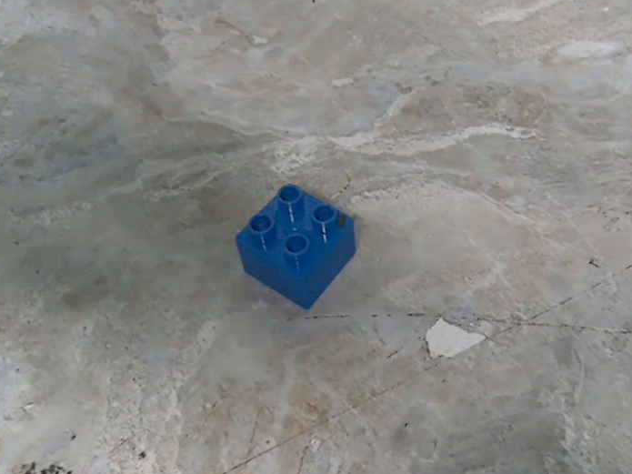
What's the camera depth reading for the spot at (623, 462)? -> 7.3 inches
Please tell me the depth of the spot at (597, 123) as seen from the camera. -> 11.2 inches
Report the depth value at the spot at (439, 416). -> 7.9 inches
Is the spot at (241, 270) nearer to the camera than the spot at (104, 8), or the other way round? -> The spot at (241, 270)
